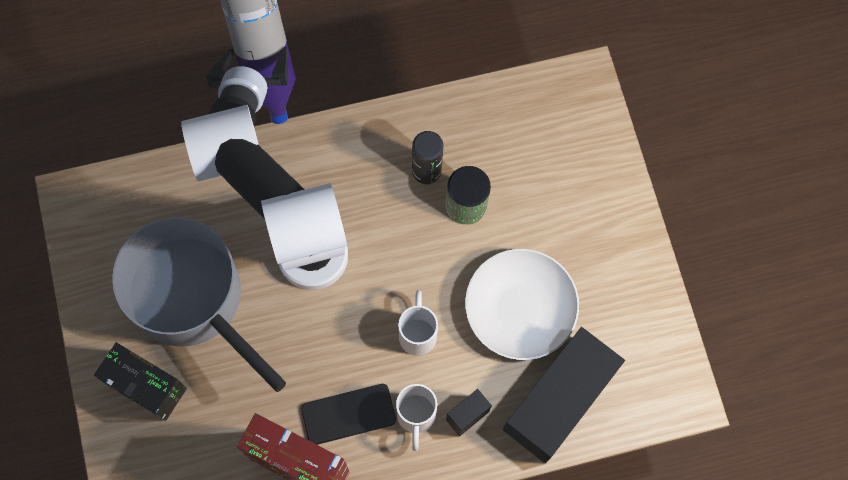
[request] What is the Euclidean distance between the can at (467, 195) and the mug at (418, 328)? Use m.
[reply] Approximately 0.25 m.
[request] How far does the camera sit from the mug at (418, 328)? Use m.
[reply] Approximately 2.13 m.
[request] Give me the depth of the can at (467, 195). Use m.
[reply] Approximately 2.09 m.
[request] What's the depth to point (602, 436)? Use m.
[reply] Approximately 2.09 m.
